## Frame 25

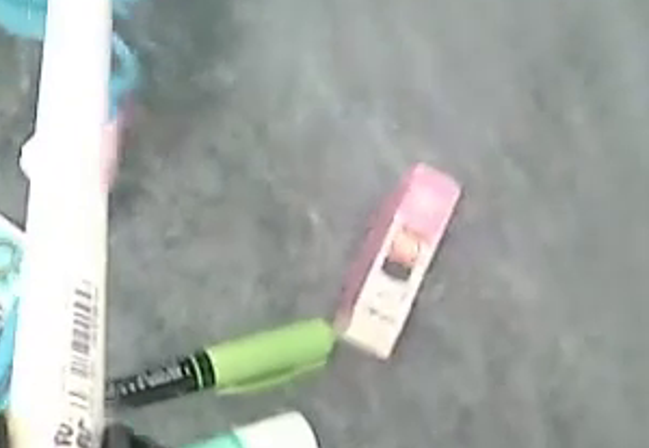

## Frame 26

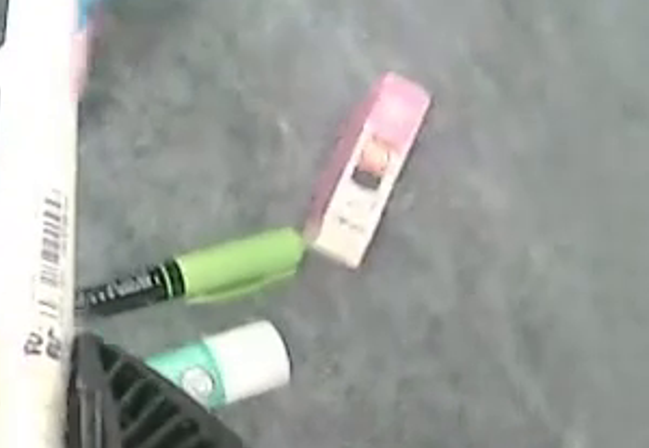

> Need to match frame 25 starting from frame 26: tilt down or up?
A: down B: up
B
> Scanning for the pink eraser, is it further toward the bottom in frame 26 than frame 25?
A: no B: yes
A
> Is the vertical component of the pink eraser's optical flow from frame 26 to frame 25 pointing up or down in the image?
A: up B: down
B
